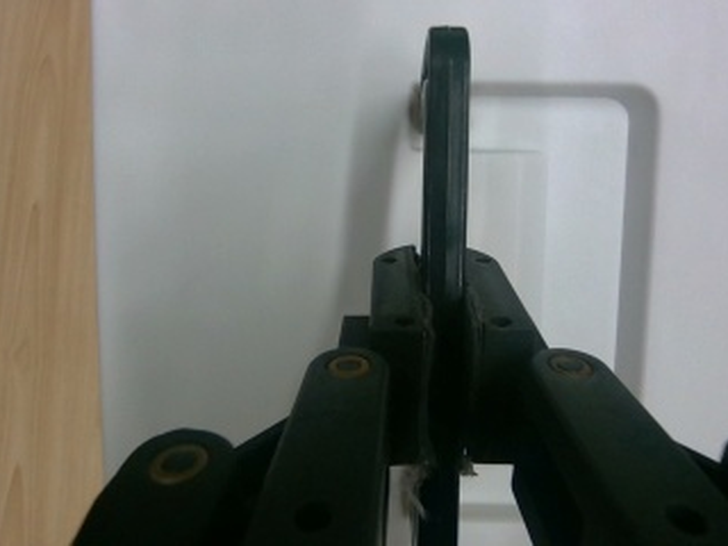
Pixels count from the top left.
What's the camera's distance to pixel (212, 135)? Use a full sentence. Measured from the camera, pixel (212, 135) is 17.3 centimeters away.
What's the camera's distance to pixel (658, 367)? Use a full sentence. Measured from the camera, pixel (658, 367) is 17.9 centimeters away.
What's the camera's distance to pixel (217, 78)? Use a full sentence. Measured from the camera, pixel (217, 78) is 17.1 centimeters away.
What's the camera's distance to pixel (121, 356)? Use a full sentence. Measured from the camera, pixel (121, 356) is 18.0 centimeters away.
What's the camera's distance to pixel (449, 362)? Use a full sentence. Measured from the camera, pixel (449, 362) is 8.7 centimeters away.
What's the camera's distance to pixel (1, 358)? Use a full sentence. Measured from the camera, pixel (1, 358) is 34.2 centimeters away.
